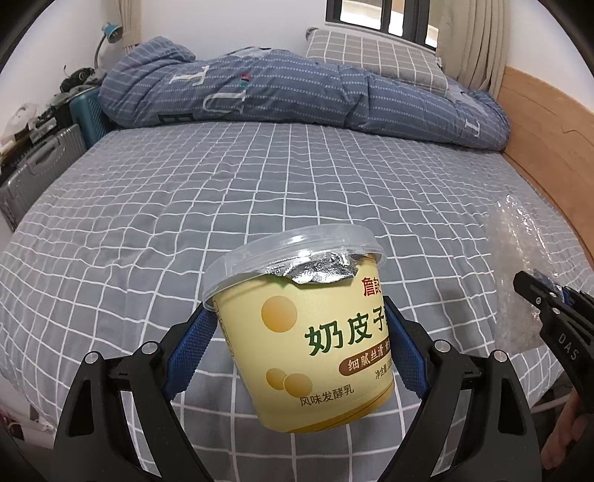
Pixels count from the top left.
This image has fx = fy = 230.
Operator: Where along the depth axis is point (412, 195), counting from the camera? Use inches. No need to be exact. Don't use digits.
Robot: sixteen inches
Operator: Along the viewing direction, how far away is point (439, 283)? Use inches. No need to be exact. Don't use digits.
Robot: ten inches
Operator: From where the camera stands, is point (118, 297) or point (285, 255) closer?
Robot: point (285, 255)
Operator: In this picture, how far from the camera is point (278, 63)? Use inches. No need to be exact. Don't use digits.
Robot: twenty-two inches
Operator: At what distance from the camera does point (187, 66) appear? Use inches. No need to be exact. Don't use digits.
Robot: twenty-three inches
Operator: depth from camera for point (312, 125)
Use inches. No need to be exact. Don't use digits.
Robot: twenty-six inches
